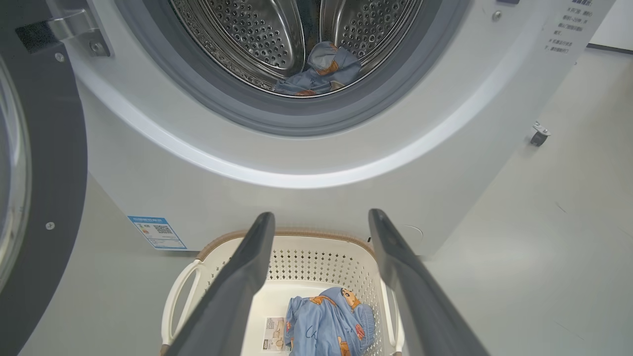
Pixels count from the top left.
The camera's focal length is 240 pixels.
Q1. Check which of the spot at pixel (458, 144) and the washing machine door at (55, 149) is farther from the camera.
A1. spot at pixel (458, 144)

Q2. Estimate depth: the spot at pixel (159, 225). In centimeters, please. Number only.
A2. 41.9

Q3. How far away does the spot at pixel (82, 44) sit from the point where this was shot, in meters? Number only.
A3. 0.237

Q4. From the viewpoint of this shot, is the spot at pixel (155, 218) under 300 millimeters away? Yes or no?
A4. No

